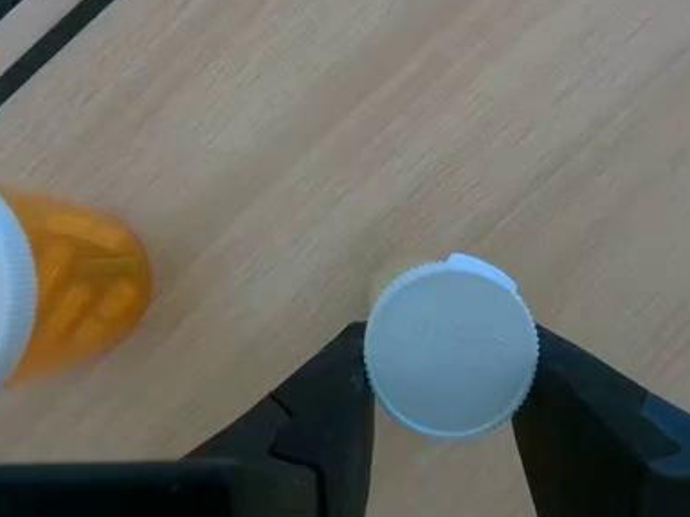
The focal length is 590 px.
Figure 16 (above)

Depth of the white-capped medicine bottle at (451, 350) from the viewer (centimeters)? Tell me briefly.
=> I'd say 8.8 centimeters.
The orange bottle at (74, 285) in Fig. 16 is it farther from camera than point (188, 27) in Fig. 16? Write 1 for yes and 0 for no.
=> 0
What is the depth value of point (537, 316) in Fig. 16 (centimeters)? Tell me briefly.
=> I'd estimate 15.1 centimeters.
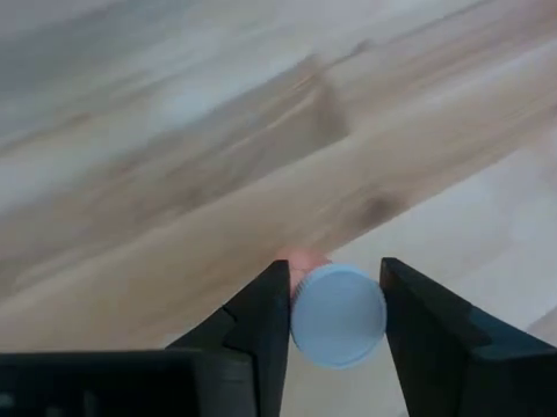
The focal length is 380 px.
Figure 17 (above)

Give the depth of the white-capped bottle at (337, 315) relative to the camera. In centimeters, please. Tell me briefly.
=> Somewhere near 9.4 centimeters.
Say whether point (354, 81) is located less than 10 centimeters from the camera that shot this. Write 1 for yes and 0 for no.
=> 0
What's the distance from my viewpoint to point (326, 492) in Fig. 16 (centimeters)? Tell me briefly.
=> Somewhere near 6.3 centimeters.
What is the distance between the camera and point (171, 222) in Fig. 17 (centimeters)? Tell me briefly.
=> Point (171, 222) in Fig. 17 sits about 15.6 centimeters away.
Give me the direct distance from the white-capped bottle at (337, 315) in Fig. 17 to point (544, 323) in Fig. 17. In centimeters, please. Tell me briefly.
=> The distance is about 16.6 centimeters.
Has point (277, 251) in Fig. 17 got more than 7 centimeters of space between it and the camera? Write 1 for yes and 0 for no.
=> 1
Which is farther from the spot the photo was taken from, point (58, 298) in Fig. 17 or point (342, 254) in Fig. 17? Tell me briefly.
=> It would be point (342, 254) in Fig. 17.
